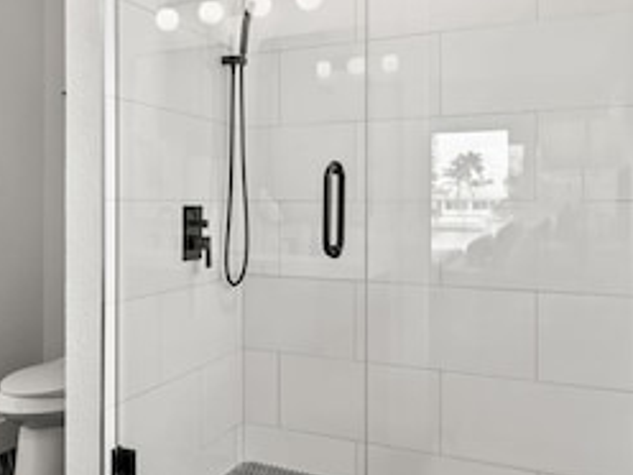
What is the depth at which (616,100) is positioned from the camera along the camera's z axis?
244cm

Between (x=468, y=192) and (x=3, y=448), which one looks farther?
(x=3, y=448)

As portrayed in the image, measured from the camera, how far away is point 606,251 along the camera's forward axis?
2.47 meters

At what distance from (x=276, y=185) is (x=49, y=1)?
1.67m

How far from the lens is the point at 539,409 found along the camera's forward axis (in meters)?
2.59

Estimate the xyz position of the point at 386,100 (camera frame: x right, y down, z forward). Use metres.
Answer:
(0.22, -0.47, 2.56)

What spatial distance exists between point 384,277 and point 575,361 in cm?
65

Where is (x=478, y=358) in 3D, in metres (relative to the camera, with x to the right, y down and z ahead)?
(0.52, 0.40, 2.61)

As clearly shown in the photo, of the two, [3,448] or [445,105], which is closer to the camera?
[445,105]

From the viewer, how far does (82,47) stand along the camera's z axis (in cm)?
212

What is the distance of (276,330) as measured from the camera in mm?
2685

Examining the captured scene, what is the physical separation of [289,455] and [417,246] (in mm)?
891

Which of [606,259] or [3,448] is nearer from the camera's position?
[606,259]

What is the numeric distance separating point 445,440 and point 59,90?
7.49 ft

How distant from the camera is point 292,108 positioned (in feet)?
8.32

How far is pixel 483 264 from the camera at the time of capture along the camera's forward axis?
2.57 metres

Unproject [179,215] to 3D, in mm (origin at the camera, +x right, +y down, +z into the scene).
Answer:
(-468, -74, 2403)

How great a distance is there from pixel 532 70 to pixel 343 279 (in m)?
0.92

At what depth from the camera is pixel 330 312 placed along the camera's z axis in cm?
263

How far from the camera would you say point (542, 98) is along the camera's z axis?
98.7 inches

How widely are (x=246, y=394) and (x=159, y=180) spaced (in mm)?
899
